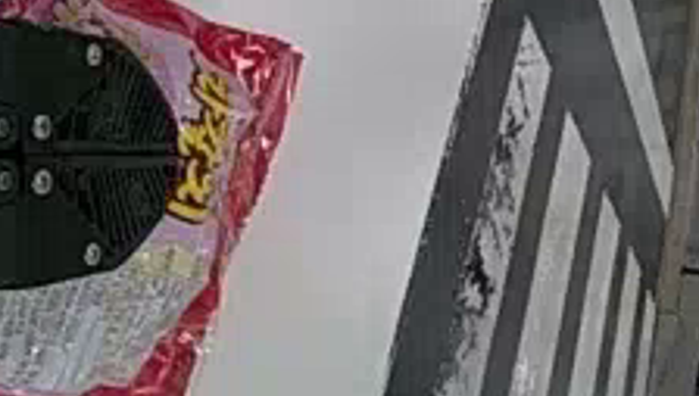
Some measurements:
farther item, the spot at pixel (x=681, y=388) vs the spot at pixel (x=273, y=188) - the spot at pixel (x=681, y=388)
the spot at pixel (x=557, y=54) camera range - 3.13 m
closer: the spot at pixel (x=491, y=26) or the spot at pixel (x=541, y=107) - the spot at pixel (x=491, y=26)
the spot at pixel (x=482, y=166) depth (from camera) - 2.48 m
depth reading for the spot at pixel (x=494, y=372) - 2.73 m
